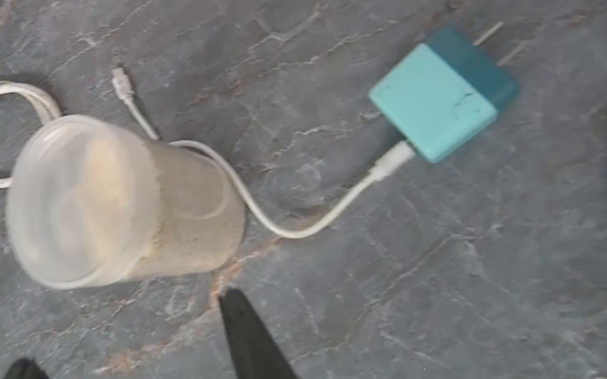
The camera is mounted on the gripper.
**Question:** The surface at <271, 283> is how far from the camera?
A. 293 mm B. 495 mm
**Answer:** A

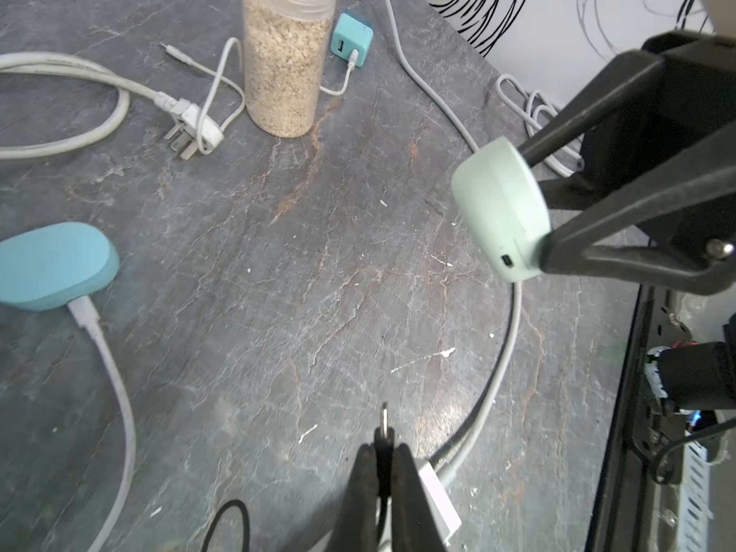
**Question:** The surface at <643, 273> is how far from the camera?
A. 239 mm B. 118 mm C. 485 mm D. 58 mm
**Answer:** B

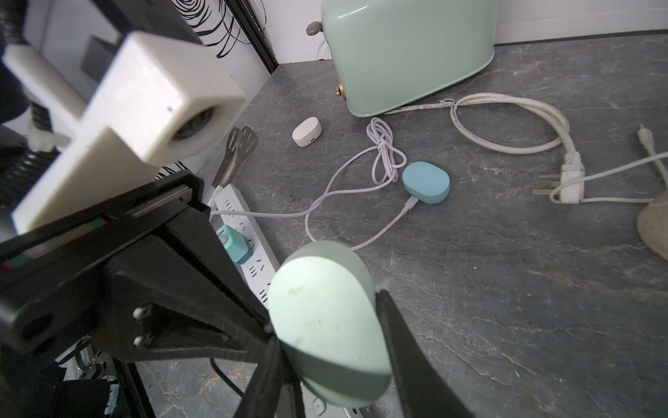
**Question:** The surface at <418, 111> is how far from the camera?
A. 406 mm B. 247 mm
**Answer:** A

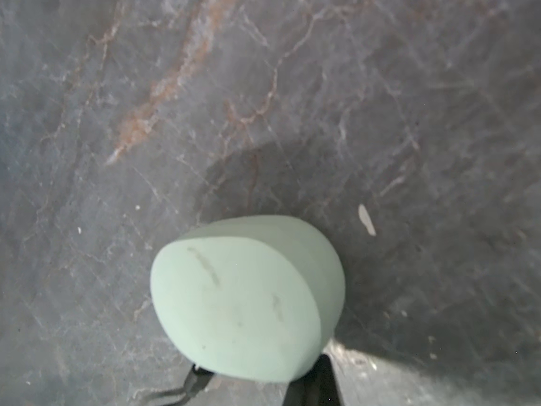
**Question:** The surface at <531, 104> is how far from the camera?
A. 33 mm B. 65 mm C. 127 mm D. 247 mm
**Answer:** B

